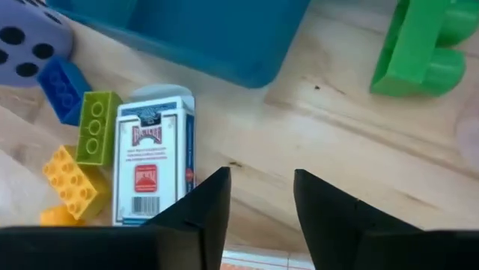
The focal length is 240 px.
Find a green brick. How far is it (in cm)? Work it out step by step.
Pixel: (102, 102)
Edges: (92, 164), (104, 92)
Apparent span = √((104 - 92)² + (164 - 92)²) = 73 px
Physical span ≈ 6.3 cm
Distance = focal length · physical span / apparent span = 240 · 6.3 / 73 = 20.7 cm
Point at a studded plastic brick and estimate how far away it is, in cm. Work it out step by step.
Pixel: (78, 183)
Edges: (56, 152), (99, 212)
Apparent span = √((99 - 56)² + (212 - 152)²) = 74 px
Physical span ≈ 6.9 cm
Distance = focal length · physical span / apparent span = 240 · 6.9 / 74 = 22.4 cm
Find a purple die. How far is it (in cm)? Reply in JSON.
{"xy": [35, 31], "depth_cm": 22.3}
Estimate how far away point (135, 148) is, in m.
0.197
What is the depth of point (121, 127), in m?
0.205
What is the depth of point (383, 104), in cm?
16.1
